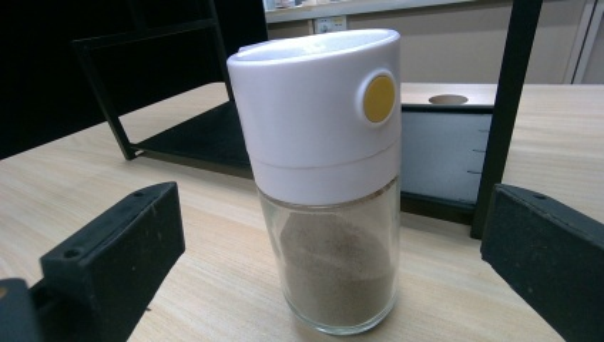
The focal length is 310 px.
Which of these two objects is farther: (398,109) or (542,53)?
(542,53)

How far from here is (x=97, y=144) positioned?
43.4 centimetres

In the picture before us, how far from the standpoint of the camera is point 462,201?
7.71 inches

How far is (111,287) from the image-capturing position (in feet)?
0.203

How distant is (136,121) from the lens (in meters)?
0.504

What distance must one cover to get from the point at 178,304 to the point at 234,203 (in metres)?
0.101

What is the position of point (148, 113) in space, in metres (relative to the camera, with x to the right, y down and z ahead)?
(-0.265, -0.103, 0.537)

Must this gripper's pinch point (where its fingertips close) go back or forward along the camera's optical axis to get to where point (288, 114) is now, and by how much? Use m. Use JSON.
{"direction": "back", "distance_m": 0.023}

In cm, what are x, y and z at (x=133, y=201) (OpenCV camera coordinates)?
(-4.2, 0.7, 7.7)

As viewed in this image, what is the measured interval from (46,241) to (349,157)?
0.276 metres

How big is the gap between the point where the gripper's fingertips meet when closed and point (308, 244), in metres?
0.020

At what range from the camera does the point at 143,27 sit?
0.353 metres

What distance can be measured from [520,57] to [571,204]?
0.143m

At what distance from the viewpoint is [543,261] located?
0.071m

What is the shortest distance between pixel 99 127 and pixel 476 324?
0.566 metres

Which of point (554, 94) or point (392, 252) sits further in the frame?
point (554, 94)

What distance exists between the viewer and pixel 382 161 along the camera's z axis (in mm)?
103

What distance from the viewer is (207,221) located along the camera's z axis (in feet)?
0.810

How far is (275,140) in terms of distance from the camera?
0.095 meters

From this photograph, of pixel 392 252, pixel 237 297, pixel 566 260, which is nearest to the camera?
pixel 566 260

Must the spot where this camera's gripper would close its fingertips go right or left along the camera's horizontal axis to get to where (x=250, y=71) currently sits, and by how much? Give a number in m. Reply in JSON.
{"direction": "left", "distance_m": 0.023}

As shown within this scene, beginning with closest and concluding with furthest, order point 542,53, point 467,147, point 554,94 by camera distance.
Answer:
1. point 467,147
2. point 554,94
3. point 542,53

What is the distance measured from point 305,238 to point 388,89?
0.060 metres

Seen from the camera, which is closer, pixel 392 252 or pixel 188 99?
pixel 392 252

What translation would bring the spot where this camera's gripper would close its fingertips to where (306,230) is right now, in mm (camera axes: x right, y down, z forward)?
(-7, 13, 1)

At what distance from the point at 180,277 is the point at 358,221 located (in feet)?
0.462

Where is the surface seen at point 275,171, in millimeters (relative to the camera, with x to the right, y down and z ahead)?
(-8, 0, 102)
